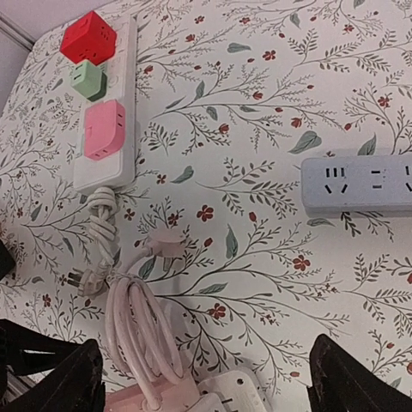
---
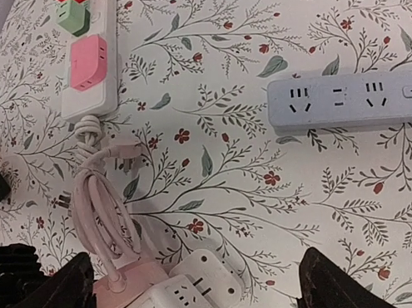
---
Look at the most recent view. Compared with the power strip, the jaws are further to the left in the image.
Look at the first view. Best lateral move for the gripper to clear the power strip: right.
